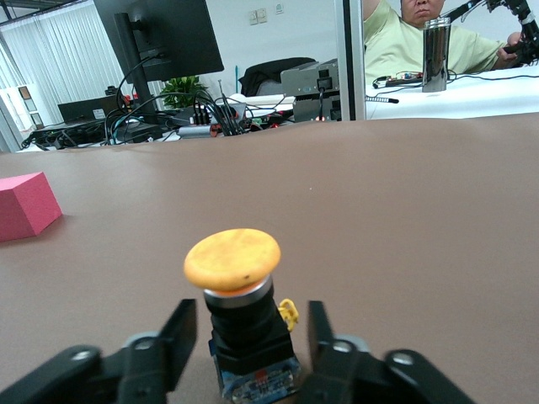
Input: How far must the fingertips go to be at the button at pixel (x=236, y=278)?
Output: 6.1 cm
